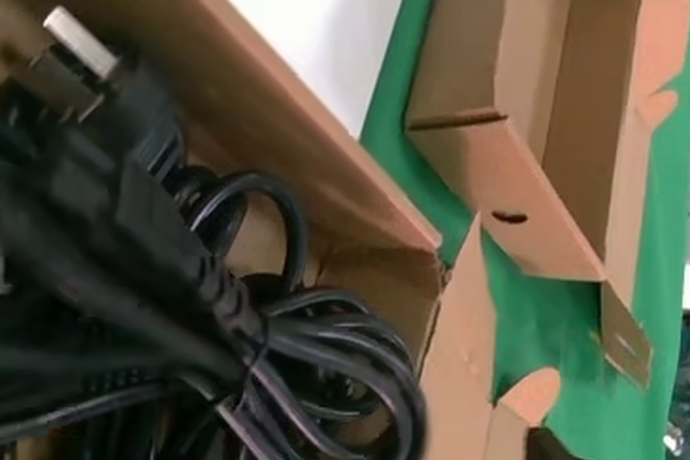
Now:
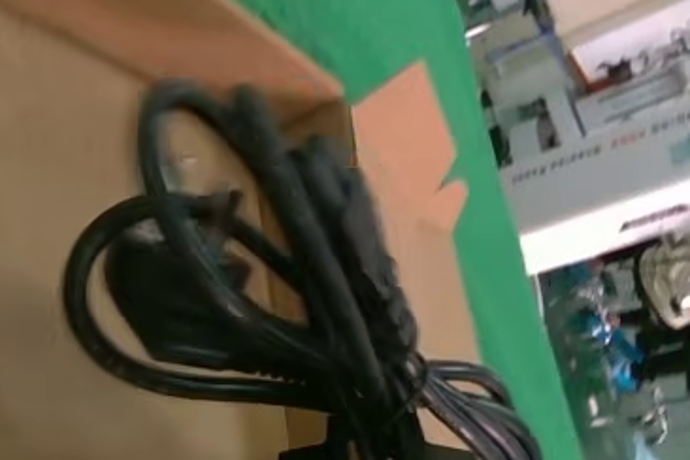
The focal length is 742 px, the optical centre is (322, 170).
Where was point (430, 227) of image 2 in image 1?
[643, 115]
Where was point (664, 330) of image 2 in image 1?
out of view
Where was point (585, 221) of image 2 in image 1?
out of view
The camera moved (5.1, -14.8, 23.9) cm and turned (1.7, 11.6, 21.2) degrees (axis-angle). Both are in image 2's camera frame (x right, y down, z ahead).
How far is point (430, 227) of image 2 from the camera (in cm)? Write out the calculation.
Same point in image 1: (643, 115)
Lens distortion: small
With the camera's turn undone = (643, 115) rotated by (-1.7, -11.6, -21.2) degrees = (445, 60)
Shift in y = 60 - 227 = -167 px
Pixels from centre = 60 - 170 = -110 px
Depth = (focal length · move down - pixels from centre · move ahead) / shift = (742 · (-14.8) - (-110) · 23.9) / (-167) = (-10981.6 - (-2629)) / (-167) = -8352.6 / (-167) = 50.0 cm
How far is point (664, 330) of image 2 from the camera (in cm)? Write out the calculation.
Same point in image 1: out of view, so can't triangulate
Depth by eye ≈ 395.1 cm
